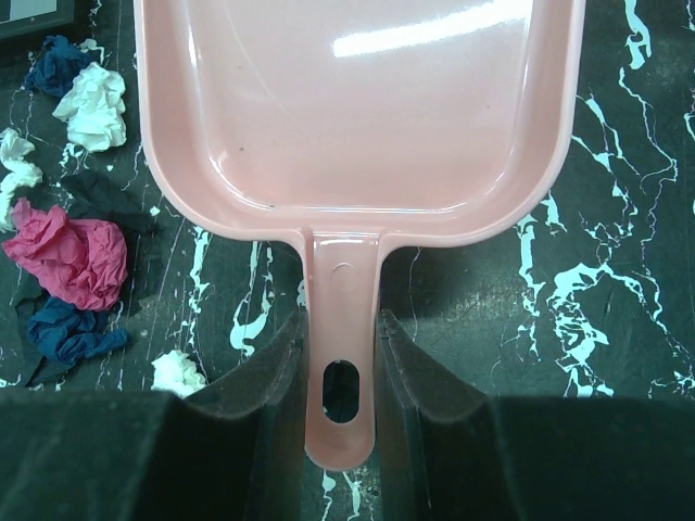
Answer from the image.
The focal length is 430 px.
**Question:** Is the spot at 73,445 more in the foreground than the spot at 533,166?
[A] Yes
[B] No
**Answer:** A

**Question:** Is the spot at 252,239 more in the foreground than the spot at 27,219?
[A] No
[B] Yes
**Answer:** B

**Question:** Is the spot at 291,439 more in the foreground than the spot at 575,90?
[A] Yes
[B] No
**Answer:** A

**Question:** Guess how far the spot at 555,29 is from the lens.
[A] 0.93 m
[B] 0.14 m
[C] 0.49 m
[D] 0.26 m
**Answer:** B

